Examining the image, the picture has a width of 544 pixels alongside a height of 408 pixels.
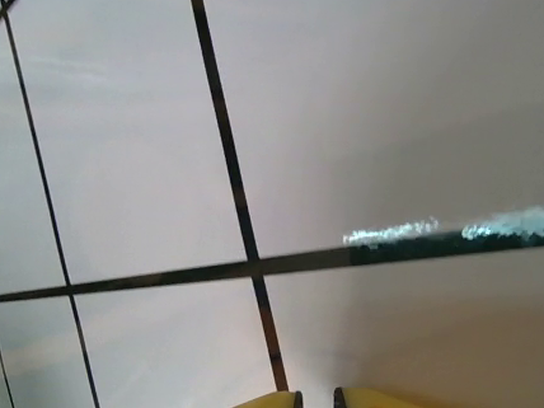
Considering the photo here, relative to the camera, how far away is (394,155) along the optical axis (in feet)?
0.271

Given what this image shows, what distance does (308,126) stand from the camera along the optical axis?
95 millimetres

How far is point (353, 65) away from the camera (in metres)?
0.086

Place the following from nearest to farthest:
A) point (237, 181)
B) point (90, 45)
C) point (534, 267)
point (534, 267), point (237, 181), point (90, 45)

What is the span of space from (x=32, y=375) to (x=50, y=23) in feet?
0.490

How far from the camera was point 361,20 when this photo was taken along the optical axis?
8.4cm

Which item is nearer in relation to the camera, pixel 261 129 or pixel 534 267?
pixel 534 267

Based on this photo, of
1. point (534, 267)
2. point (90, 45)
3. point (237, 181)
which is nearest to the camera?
point (534, 267)

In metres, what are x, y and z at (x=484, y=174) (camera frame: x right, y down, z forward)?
(0.031, -0.004, 0.072)

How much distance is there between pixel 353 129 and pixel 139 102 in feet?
0.222

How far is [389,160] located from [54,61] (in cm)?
12.5

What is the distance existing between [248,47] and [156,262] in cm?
6.5

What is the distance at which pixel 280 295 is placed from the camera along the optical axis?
10.6 cm

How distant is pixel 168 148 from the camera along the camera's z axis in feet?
0.417

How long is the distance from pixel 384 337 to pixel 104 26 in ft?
0.358

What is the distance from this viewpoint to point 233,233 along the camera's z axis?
0.114 m

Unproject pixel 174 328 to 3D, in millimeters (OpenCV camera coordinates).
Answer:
(-26, 34, 137)

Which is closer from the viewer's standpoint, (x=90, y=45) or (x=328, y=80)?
(x=328, y=80)

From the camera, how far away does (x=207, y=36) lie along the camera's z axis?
11.1 cm

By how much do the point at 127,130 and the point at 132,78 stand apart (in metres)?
0.014

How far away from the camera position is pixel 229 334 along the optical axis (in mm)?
120

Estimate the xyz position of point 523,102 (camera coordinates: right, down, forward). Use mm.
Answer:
(34, -14, 67)

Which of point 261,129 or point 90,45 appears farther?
point 90,45
